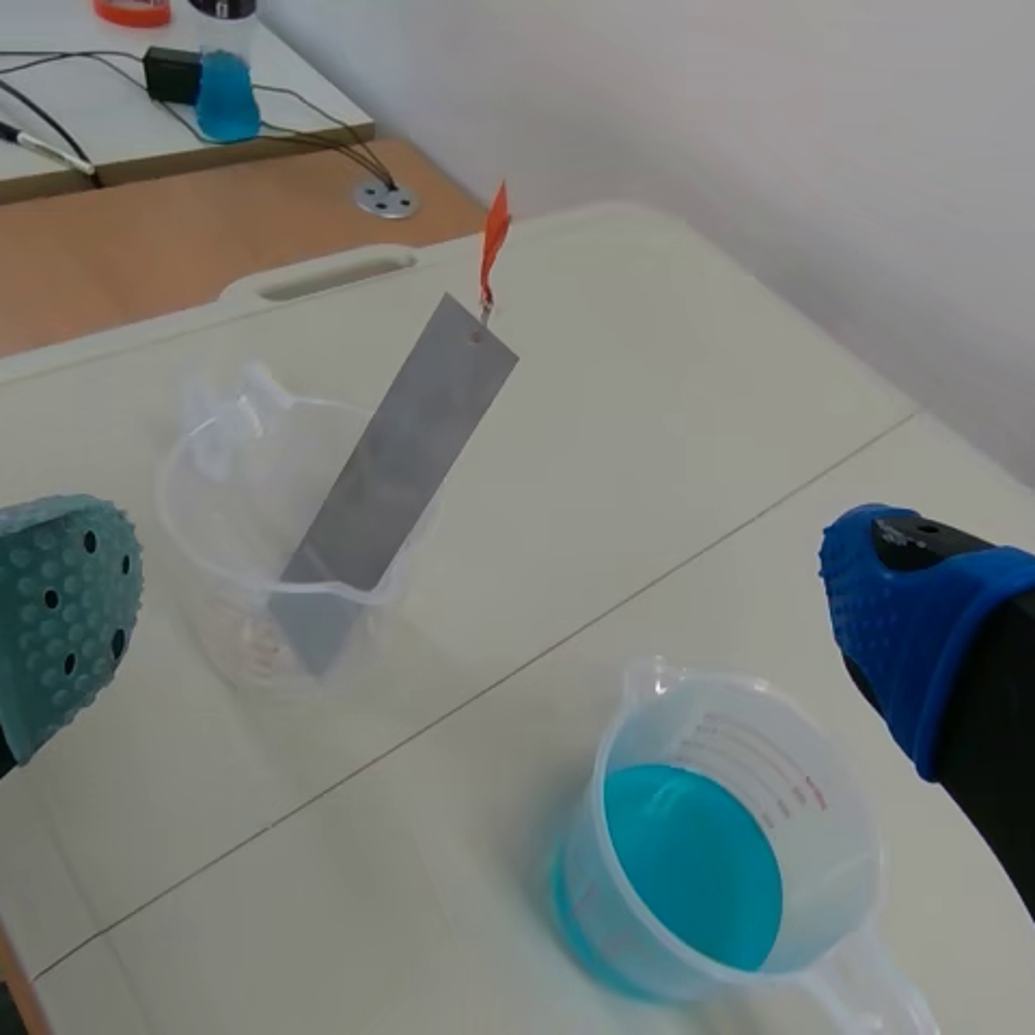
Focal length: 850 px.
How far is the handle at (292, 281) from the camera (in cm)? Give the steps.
Actual size ≈ 12.5 cm
Edge pixels: (220, 300), (415, 251)
Size in pixels = √((415 − 220)² + (300 − 251)²) = 201 px
Depth = focal length × actual size ÷ size in pixels = 850 × 12.5 ÷ 201 = 52.9 cm
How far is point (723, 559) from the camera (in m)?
0.426
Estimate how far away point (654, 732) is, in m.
0.290
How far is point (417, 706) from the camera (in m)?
0.341
